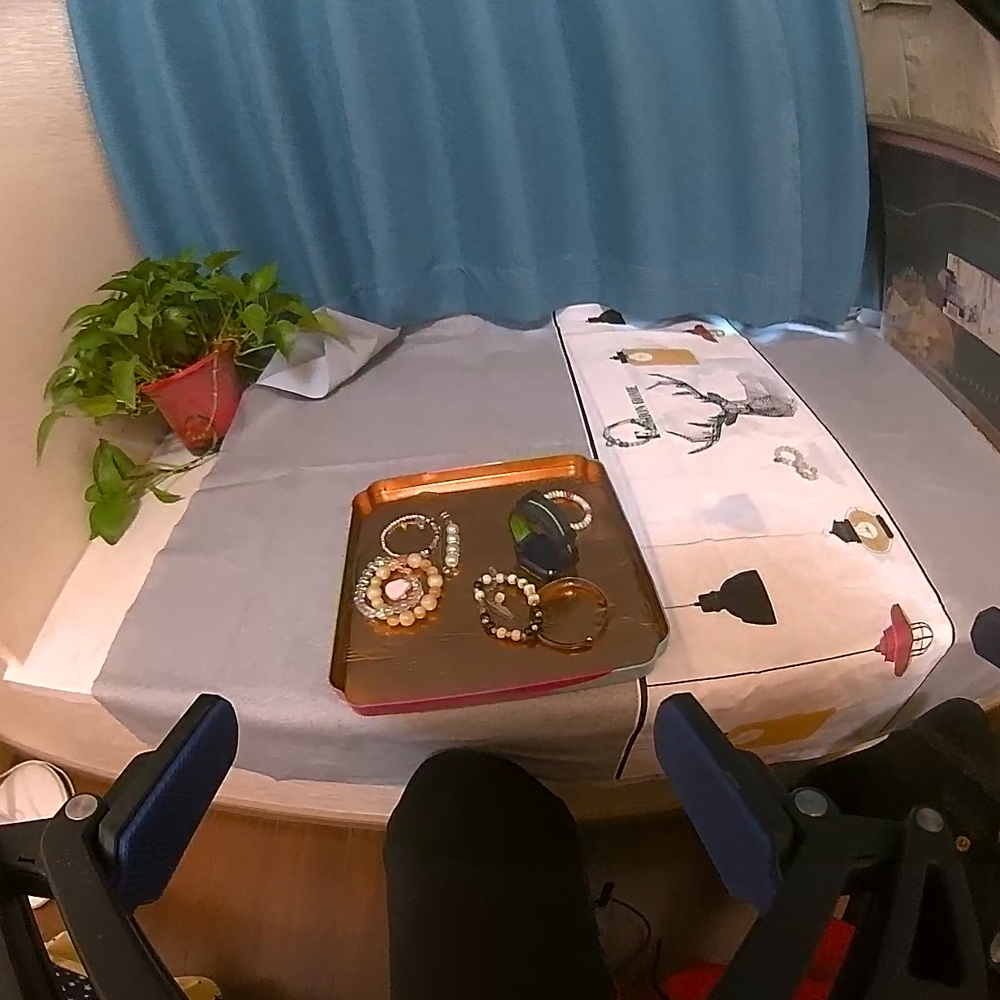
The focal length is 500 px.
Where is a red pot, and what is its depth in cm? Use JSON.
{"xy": [198, 399], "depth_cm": 61.3}
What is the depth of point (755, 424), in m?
0.509
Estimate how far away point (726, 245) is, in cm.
59.2
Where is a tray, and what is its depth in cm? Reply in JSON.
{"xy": [497, 682], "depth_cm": 35.2}
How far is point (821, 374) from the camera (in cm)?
57.4
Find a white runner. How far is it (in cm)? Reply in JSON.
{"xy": [733, 520], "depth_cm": 41.4}
